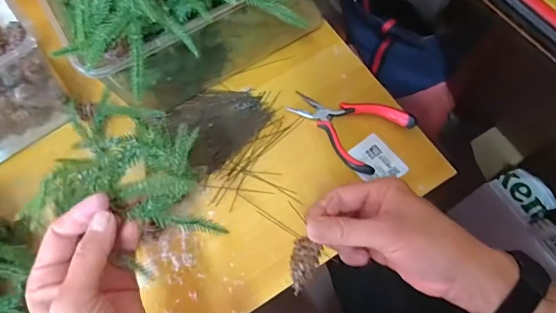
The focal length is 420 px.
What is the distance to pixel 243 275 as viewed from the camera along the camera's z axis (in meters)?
0.431

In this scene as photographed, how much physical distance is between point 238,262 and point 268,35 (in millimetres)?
287

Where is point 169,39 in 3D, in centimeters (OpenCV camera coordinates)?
(-9.6, -10.4, 37.1)

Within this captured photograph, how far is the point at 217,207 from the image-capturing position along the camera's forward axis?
1.496ft

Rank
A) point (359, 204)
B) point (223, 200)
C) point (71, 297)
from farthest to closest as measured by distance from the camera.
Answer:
1. point (223, 200)
2. point (359, 204)
3. point (71, 297)

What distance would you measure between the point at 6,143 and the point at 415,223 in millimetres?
438

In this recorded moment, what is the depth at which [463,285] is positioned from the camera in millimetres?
284

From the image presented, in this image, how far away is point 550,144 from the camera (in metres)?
0.864

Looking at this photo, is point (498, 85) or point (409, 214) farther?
point (498, 85)

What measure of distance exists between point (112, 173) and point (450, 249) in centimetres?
23.9

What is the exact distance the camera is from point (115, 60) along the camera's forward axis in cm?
36.4

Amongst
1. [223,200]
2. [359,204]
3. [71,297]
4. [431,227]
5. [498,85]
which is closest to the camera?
[71,297]

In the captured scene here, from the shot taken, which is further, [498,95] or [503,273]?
[498,95]

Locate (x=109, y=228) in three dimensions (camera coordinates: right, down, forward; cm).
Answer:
(-10.9, 4.6, 26.9)

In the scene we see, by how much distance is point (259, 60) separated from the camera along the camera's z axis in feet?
1.726

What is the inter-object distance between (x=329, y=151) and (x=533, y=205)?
0.424 m

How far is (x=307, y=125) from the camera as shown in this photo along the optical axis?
1.606ft

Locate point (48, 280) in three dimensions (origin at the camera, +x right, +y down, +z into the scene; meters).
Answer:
(-0.148, 0.080, 0.270)

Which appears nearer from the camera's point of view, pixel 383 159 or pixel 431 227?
pixel 431 227

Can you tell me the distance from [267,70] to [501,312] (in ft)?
1.186

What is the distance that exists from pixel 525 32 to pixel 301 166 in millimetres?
248

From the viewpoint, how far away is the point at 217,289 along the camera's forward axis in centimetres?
42.8

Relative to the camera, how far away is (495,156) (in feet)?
2.410
